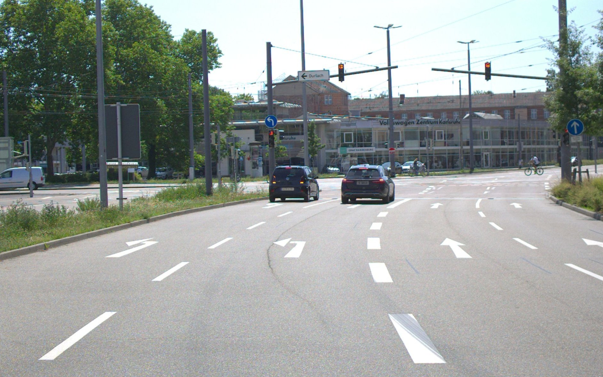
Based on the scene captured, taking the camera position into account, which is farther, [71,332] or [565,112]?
[565,112]

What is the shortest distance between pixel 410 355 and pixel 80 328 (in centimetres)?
334

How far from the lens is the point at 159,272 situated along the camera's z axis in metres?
15.9

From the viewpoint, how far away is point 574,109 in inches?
1671

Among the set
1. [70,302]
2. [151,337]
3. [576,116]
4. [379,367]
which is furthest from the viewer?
[576,116]

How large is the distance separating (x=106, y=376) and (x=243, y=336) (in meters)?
2.12

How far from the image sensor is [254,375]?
26.7ft

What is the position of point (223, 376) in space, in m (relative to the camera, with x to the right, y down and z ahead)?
(-0.57, 1.38, 8.08)

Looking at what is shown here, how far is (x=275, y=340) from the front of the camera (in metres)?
9.70

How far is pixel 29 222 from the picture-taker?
23754 mm

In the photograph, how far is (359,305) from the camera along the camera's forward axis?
1236 cm

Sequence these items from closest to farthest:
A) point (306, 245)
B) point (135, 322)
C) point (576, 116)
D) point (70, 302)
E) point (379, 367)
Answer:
point (379, 367)
point (135, 322)
point (70, 302)
point (306, 245)
point (576, 116)

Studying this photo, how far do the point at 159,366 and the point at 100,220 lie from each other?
19.3 metres

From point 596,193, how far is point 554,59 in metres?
9.78

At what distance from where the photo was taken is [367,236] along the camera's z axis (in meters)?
24.1

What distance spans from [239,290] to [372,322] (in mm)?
3159

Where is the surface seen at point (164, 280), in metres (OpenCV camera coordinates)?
(-1.85, 1.23, 14.75)

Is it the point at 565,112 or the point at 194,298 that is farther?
the point at 565,112

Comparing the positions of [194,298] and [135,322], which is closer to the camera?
[135,322]

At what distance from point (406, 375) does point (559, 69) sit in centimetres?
3600

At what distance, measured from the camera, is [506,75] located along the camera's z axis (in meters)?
51.3

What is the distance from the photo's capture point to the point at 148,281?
1478cm

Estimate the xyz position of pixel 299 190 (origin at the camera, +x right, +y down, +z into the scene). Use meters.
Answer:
(-0.09, 0.09, 43.63)
